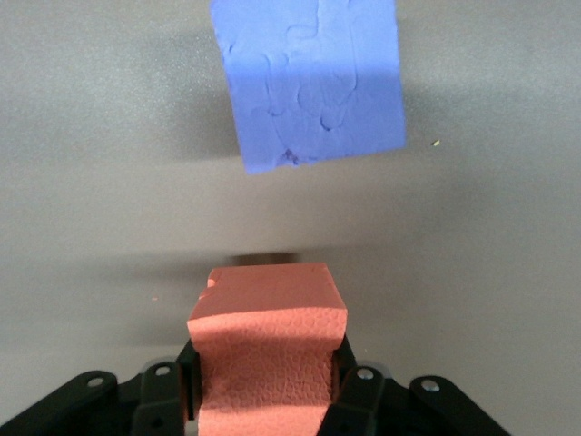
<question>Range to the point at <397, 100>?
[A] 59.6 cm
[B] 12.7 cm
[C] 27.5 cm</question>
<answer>B</answer>
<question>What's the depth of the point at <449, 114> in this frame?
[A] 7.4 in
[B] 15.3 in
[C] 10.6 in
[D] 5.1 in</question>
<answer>A</answer>
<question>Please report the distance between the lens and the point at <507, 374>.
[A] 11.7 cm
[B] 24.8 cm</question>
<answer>B</answer>
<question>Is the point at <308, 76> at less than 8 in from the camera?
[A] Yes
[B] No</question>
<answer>A</answer>
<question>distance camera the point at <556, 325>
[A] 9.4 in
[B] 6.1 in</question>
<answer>A</answer>
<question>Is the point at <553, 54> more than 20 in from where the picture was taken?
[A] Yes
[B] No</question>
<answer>B</answer>
